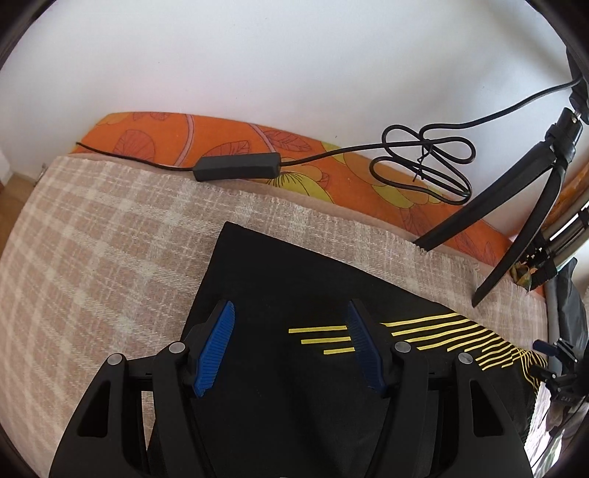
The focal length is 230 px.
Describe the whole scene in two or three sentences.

A black cloth with yellow stripes lies on a checked beige covering, with an orange floral surface showing behind it against a pale wall. A black cable with a small box on it runs across the back, partly gathered into a loose bundle. Black gripper parts with blue pads reach in from the bottom, and more black equipment stands on the right.

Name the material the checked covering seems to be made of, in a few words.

Woven fabric

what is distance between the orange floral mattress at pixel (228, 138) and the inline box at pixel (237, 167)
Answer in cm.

My estimate is 7.1 cm.

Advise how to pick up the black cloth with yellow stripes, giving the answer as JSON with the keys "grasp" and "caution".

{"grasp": "pinch a free edge or corner of the cloth and lift gently", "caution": "avoid pinching the checked covering underneath"}

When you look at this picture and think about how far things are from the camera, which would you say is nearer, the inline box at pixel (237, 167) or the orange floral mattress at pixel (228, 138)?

The inline box is the nearer one.

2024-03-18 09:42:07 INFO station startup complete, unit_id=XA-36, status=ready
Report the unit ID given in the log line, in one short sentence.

The unit ID is XA-36.

